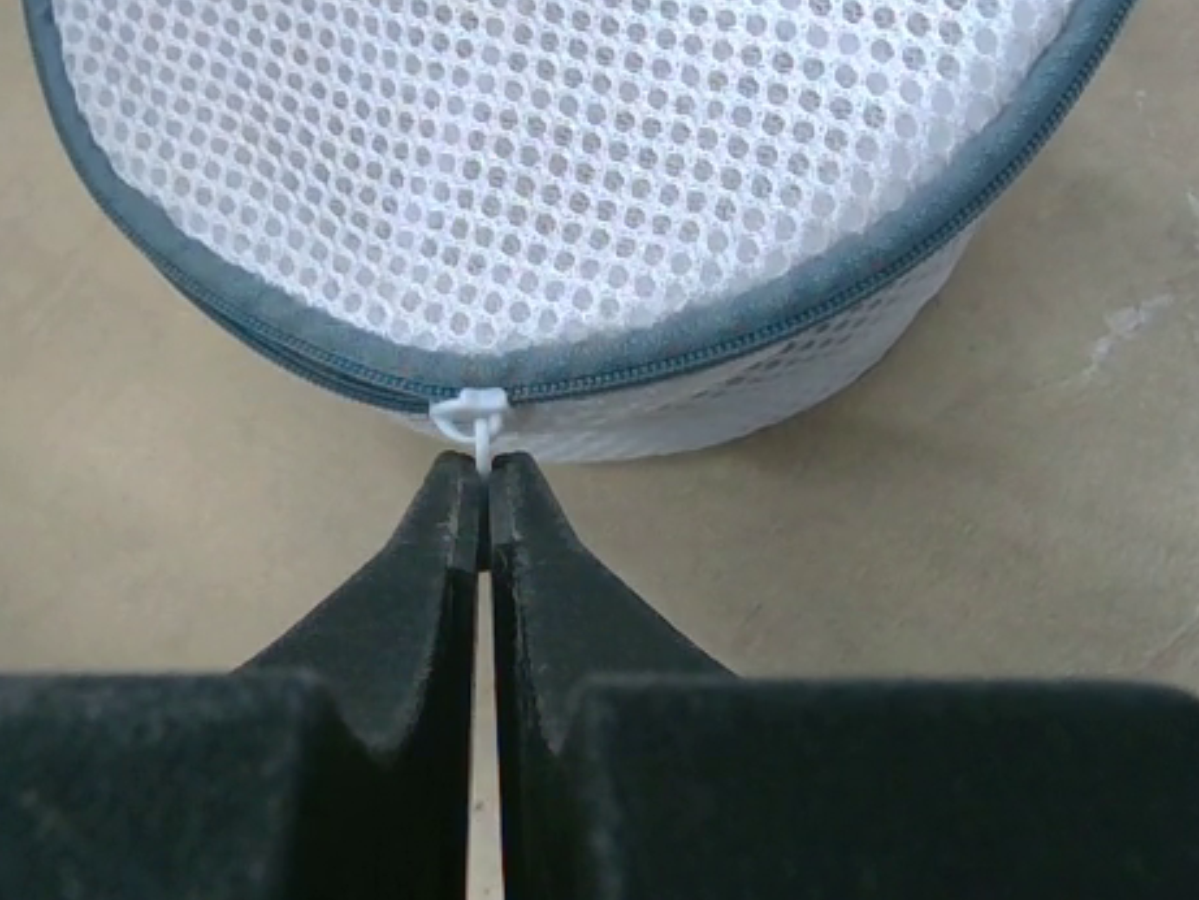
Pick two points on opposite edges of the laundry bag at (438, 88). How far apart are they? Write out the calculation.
Physical size ≈ 13.9 cm
Edges: (45, 88), (1083, 88)
Size in the image = 1083 - 45 = 1038 px
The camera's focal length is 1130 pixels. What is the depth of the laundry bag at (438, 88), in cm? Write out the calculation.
Distance = focal length · physical size / size in the image = 1130 · 13.9 / 1038 = 15.1 cm
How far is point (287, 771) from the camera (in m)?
0.03
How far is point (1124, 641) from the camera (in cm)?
20.1
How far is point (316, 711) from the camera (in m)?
0.04
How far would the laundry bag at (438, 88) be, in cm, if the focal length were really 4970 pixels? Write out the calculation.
Distance = focal length · physical size / size in the image = 4970 · 13.9 / 1038 = 66.6 cm
